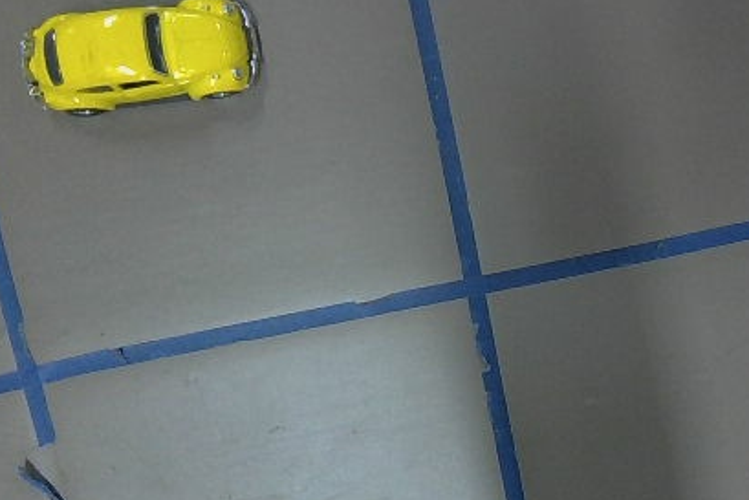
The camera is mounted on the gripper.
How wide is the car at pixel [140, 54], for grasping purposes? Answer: I'd say 4.5 centimeters.
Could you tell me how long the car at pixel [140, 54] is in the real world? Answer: I'd guess 11.6 centimeters.
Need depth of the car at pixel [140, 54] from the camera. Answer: Roughly 41.0 centimeters from the viewpoint.
